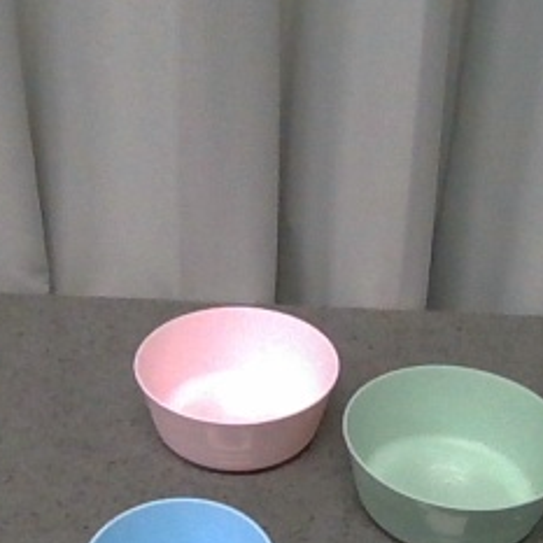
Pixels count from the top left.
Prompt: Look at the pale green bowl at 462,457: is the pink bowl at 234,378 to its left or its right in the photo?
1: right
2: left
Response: 2

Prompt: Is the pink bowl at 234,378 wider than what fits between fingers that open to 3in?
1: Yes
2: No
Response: 1

